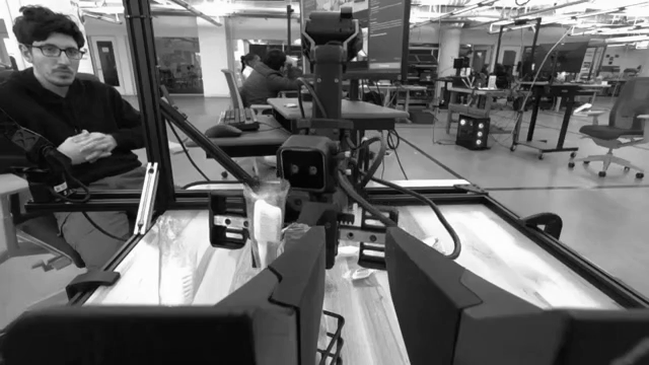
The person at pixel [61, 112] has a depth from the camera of 49.4 inches.
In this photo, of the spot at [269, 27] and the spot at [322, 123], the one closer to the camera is the spot at [322, 123].
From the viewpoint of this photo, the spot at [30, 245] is 50.1 inches away.
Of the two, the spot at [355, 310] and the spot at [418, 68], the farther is the spot at [418, 68].
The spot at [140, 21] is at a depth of 23.4 inches.
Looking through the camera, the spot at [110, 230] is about 32.7 inches away.
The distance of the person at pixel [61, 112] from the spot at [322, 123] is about 53.5 inches.
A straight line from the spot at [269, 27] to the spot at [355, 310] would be 192.0 inches long.
